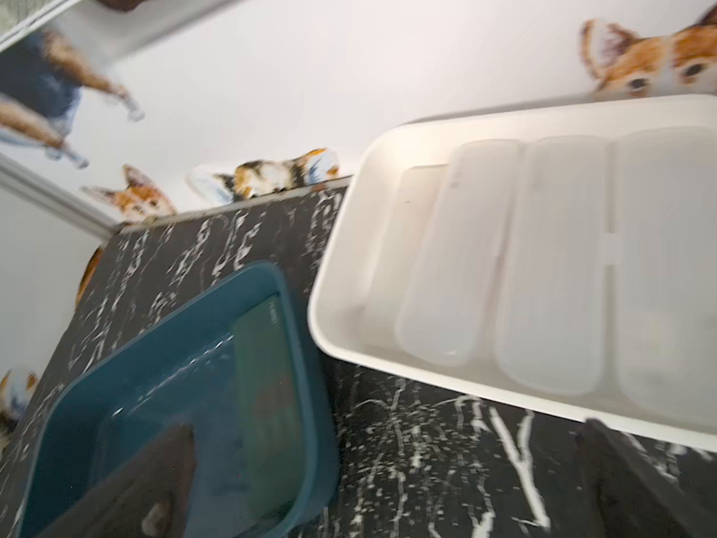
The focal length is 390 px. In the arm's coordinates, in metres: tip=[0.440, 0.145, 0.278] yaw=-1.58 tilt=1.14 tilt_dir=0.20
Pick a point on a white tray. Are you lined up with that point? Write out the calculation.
White tray: at (347, 252)
Going straight down, the gripper lands at: (536, 497)
Gap right in the image ~ -0.140 m
Gap up in the image ~ 0.199 m
Image right, in the arm's axes = (cos(yaw), sin(yaw)) = (cos(-1.58), sin(-1.58)) = (-0.009, -1.000)
Image up, in the arm's axes = (-sin(yaw), cos(yaw)) = (1.000, -0.009)
Move = gap right * image right + gap up * image up = -0.140 * (-0.009, -1.000) + 0.199 * (1.000, -0.009) = (0.200, 0.138) m
New position = tip + move = (0.440, 0.145) + (0.200, 0.138) = (0.640, 0.283) m
Length of the move = sqrt(0.200**2 + 0.138**2) = 0.243 m
Lined up (within 0.02 m)? 0.243 >= 0.02, so no
